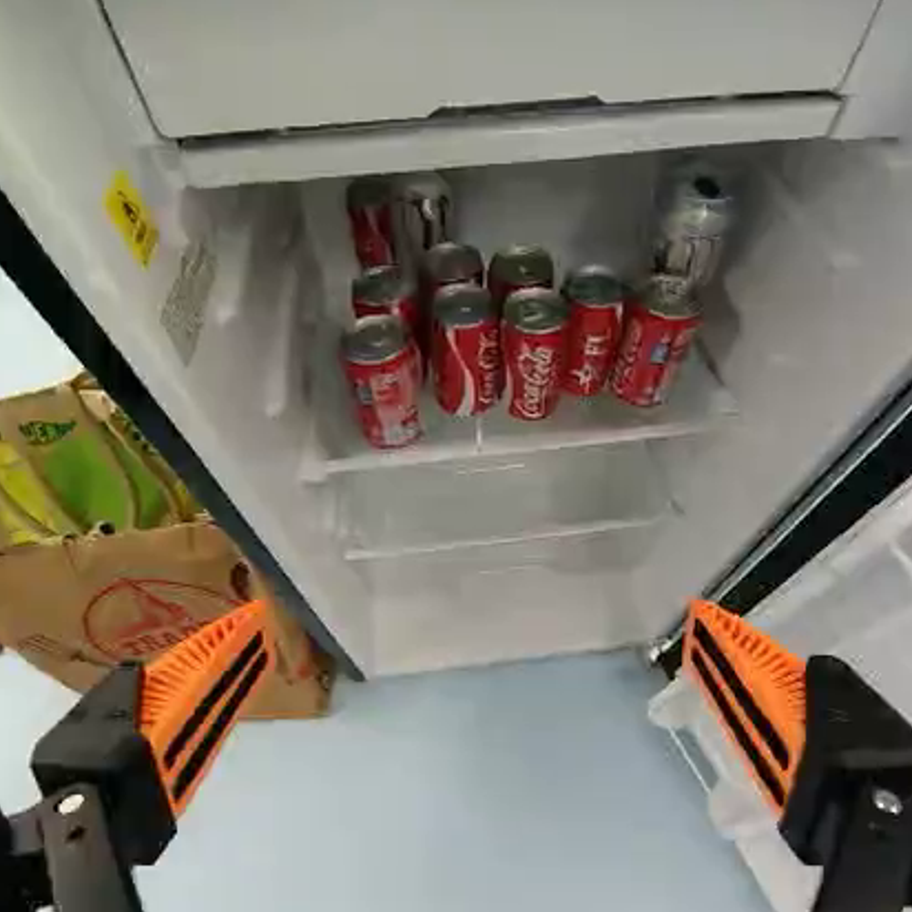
### The silver can near x=696, y=200 — how wide is it in reality? Give it in millimeters. No need to be exact.
My estimate is 58 millimetres.

